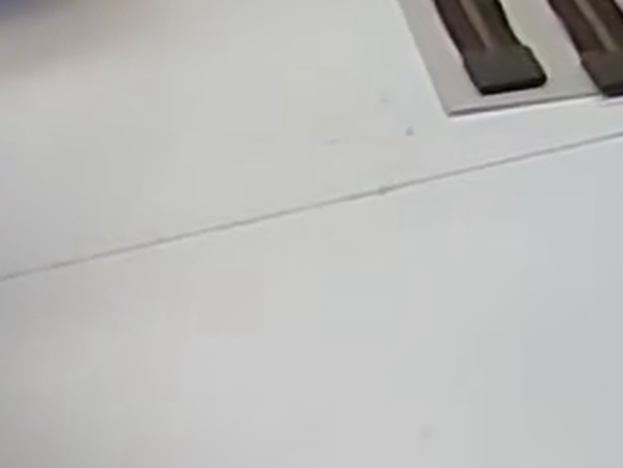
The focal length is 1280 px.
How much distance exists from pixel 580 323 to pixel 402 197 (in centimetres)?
10.0

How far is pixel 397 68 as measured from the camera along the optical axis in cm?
62.9

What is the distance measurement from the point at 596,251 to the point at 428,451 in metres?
0.119

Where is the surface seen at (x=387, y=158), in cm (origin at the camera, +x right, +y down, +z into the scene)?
(3.5, -3.5, 58.6)

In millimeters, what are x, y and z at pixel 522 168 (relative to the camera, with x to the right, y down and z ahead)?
(95, -30, 582)

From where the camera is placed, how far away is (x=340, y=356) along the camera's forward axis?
517 mm

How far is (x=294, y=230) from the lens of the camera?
0.555 m

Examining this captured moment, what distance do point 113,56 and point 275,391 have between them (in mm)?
207

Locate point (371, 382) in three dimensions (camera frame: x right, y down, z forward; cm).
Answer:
(2.4, 5.9, 51.0)

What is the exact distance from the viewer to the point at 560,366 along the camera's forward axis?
0.506 meters

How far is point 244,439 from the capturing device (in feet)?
1.616

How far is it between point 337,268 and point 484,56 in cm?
15.6

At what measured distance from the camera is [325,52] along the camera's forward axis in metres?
0.638

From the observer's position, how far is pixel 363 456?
0.487m

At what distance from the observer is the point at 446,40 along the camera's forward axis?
64.5 cm

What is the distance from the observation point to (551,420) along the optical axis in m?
0.489
